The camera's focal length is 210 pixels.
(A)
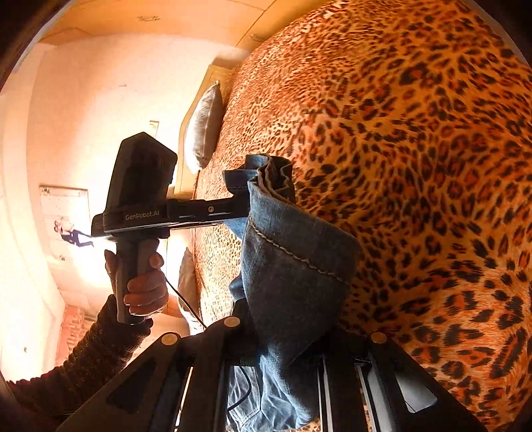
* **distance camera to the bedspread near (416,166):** 119mm.
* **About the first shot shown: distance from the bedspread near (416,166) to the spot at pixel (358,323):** 136mm.
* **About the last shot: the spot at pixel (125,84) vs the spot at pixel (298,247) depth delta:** 944mm.
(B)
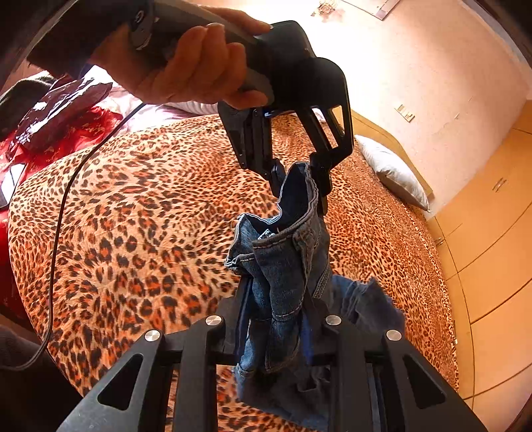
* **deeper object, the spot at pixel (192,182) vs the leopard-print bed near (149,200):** The spot at pixel (192,182).
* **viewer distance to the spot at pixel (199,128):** 383mm.
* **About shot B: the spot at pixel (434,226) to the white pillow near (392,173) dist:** 951mm.
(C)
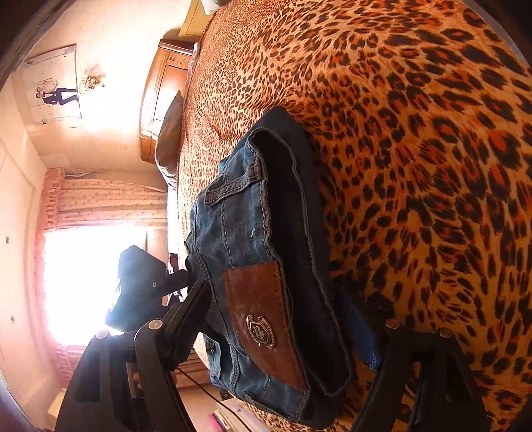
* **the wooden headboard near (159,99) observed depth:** 1475mm.
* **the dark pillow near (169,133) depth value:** 718mm.
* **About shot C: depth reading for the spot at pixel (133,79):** 1170mm.
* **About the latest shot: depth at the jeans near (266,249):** 103mm.
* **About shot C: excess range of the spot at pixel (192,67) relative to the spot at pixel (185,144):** 160mm.
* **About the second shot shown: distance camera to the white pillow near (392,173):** 889mm.
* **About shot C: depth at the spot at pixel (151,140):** 2073mm.
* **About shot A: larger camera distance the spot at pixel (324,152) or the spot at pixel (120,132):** The spot at pixel (120,132).
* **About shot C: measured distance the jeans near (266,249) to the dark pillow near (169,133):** 850mm.
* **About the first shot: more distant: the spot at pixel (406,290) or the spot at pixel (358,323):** The spot at pixel (358,323).
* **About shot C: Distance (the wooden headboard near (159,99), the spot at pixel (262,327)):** 2163mm.
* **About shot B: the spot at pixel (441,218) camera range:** 1336mm.
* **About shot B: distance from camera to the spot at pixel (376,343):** 65mm.
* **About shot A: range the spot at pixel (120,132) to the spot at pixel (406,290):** 1973mm.
